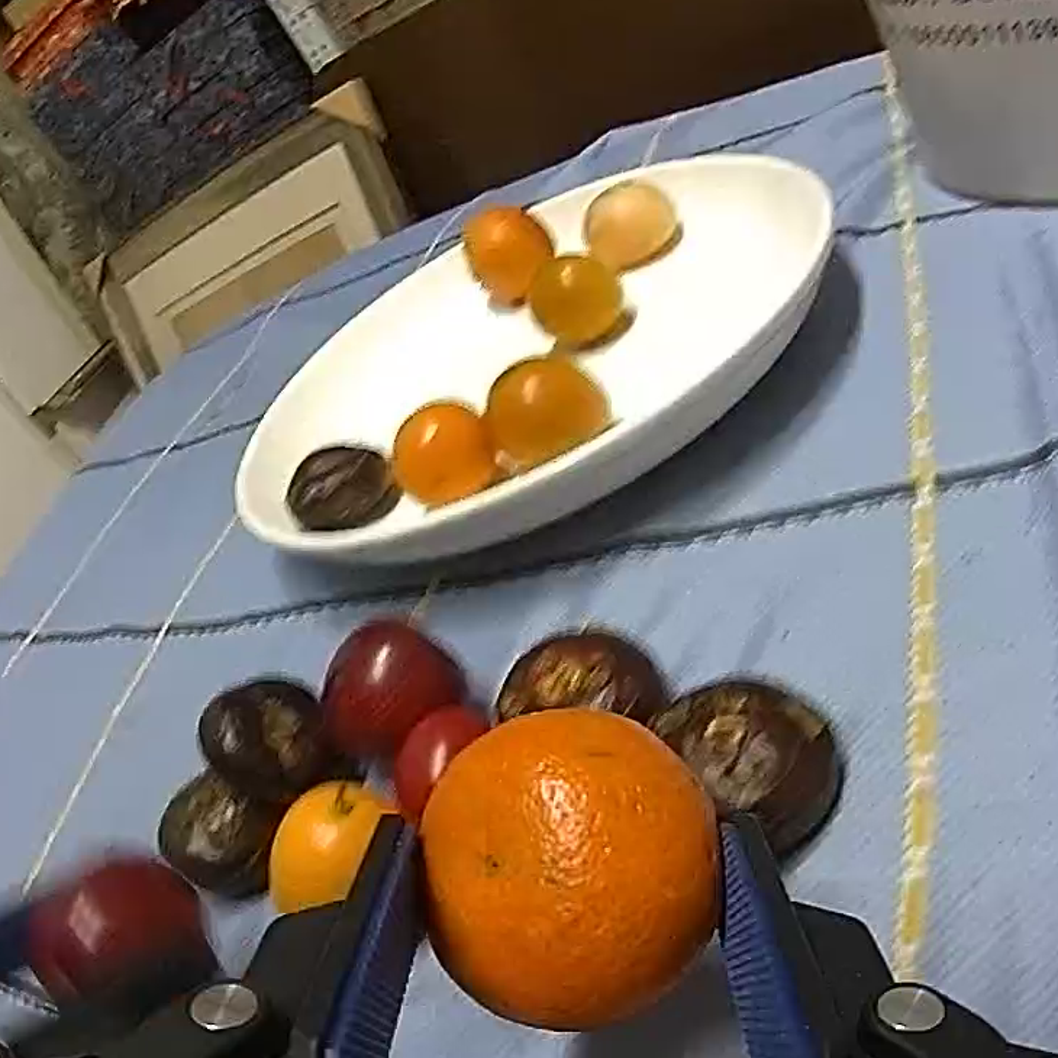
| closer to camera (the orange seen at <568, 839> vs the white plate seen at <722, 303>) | The orange. |
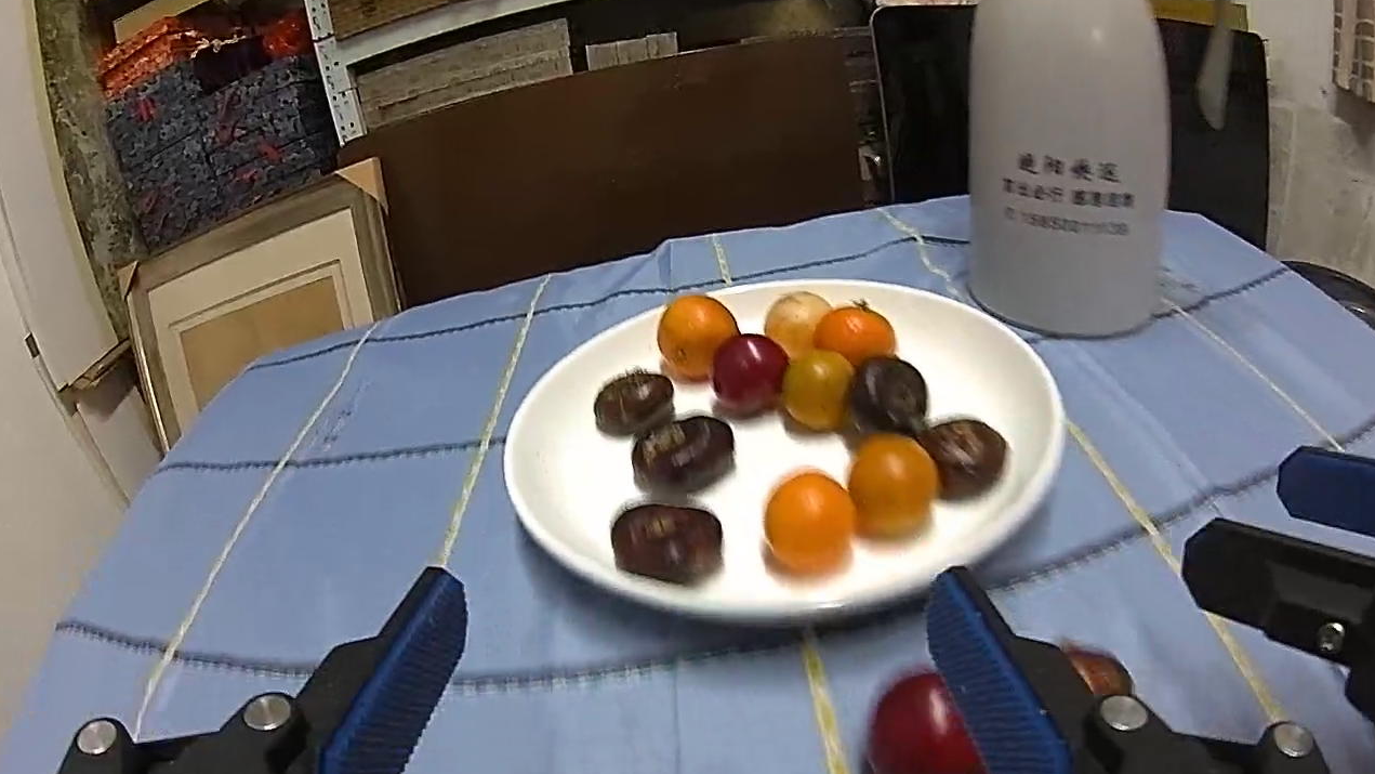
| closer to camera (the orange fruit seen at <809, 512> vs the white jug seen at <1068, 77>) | The orange fruit. |
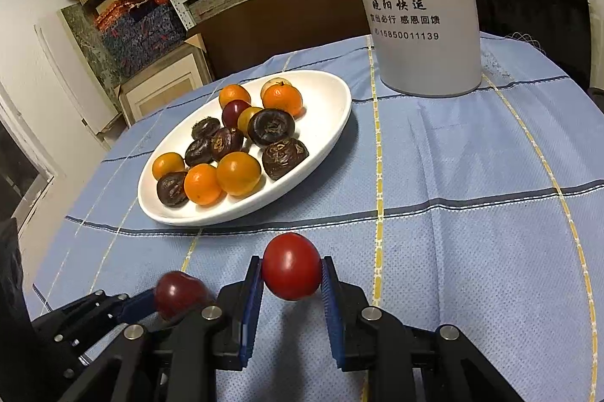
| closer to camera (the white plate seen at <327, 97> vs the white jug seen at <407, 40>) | The white jug. |
